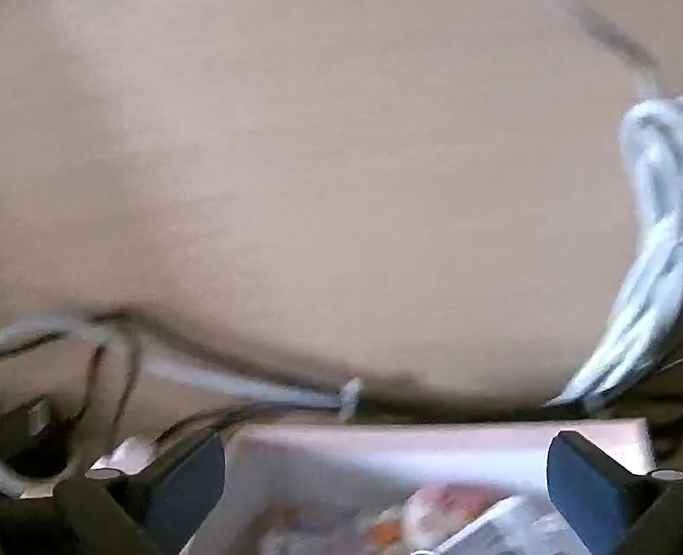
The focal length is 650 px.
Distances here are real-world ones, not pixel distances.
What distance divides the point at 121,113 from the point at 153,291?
0.342 ft

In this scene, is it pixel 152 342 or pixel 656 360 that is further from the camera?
pixel 152 342

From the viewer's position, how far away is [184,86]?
12.03 inches

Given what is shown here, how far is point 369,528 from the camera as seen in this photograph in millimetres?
285

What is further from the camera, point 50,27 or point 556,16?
point 50,27

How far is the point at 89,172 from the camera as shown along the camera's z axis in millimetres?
335

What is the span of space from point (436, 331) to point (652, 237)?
0.128m

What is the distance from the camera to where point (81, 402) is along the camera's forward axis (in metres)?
0.414

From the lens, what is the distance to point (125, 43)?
29.8cm

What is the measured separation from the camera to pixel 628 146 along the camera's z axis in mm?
272

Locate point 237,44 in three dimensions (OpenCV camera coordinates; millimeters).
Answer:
(-50, -110, 293)

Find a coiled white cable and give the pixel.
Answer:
(671, 186)

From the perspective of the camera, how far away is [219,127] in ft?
1.030

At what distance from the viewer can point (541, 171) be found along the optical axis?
0.300 metres

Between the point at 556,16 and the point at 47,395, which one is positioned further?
the point at 47,395

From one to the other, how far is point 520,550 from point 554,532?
1.8 centimetres

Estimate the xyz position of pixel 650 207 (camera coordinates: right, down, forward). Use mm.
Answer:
(142, -33, 277)

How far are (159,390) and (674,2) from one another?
14.28 inches
